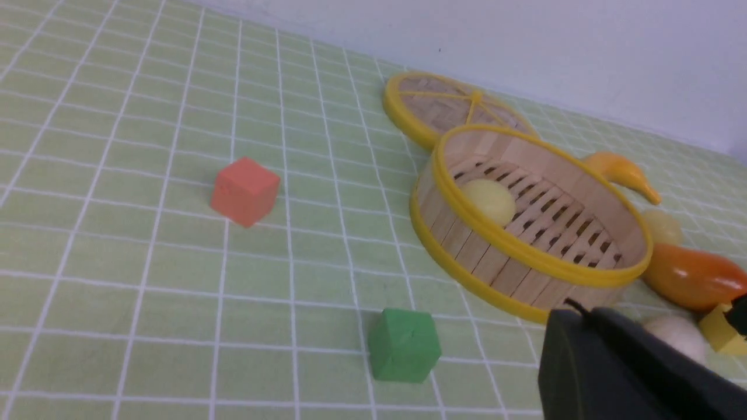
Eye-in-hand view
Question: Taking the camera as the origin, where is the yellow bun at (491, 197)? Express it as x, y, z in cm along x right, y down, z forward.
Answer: 10.0, -1.7, 45.7

